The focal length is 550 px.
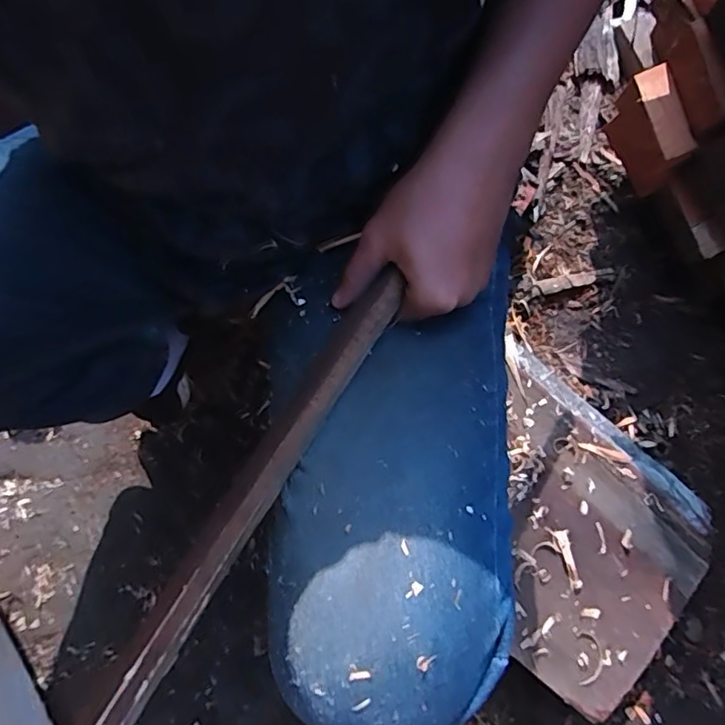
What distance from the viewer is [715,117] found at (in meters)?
0.628

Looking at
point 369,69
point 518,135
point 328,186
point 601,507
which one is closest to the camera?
point 369,69

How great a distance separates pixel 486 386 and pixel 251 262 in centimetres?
17.9

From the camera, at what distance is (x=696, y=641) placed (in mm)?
786

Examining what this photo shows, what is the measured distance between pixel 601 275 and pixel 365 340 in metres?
0.654

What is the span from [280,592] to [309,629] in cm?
3.0

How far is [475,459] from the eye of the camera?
308 millimetres

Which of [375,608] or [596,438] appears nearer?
[375,608]

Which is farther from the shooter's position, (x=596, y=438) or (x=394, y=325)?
(x=596, y=438)

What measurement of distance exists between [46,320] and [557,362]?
683mm

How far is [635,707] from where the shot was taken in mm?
773

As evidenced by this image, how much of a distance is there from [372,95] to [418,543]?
222 mm

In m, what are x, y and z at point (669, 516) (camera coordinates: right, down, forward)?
(0.398, 0.197, 0.718)

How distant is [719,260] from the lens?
73.4 cm

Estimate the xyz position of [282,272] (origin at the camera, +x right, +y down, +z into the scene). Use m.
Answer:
(-0.057, -0.066, 0.397)

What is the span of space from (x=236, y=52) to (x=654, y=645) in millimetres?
779

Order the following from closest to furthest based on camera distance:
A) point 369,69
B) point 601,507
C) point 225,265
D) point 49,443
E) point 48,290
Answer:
point 369,69
point 225,265
point 48,290
point 601,507
point 49,443

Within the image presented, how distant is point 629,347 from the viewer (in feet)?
2.729

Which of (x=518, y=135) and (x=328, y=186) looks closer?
(x=518, y=135)

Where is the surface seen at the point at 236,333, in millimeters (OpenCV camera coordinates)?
(-168, -42, 753)

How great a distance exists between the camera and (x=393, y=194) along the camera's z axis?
0.308 metres

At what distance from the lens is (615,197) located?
2.813 ft

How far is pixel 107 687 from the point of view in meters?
0.764
